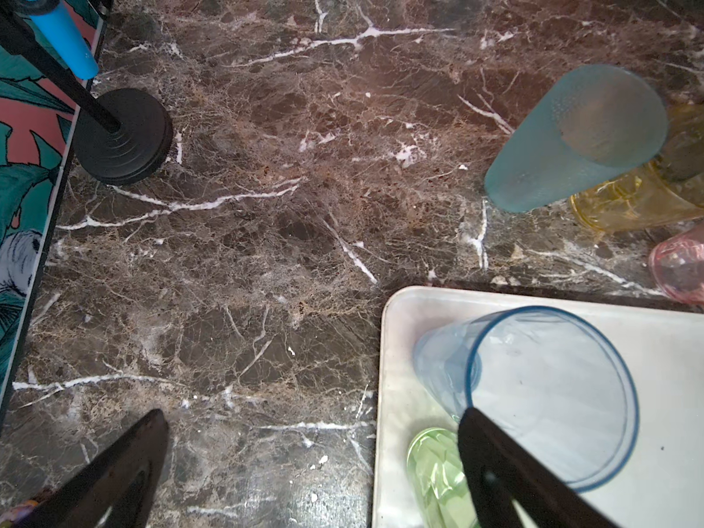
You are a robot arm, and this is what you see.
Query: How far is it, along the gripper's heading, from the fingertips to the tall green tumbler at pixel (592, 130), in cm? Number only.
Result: 16.0
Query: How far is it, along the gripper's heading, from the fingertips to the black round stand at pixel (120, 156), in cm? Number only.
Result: 28.3
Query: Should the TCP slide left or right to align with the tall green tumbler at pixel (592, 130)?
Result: right
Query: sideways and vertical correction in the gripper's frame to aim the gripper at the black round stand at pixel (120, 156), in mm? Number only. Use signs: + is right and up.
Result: [-214, 31]
